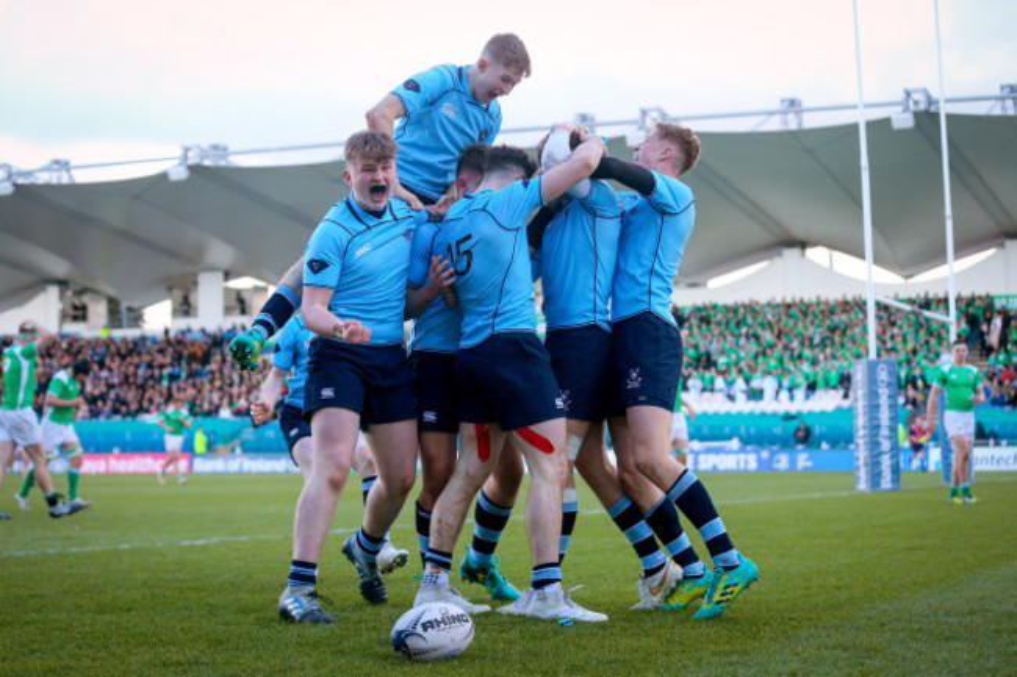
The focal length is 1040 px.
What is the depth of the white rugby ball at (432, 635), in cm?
422.7
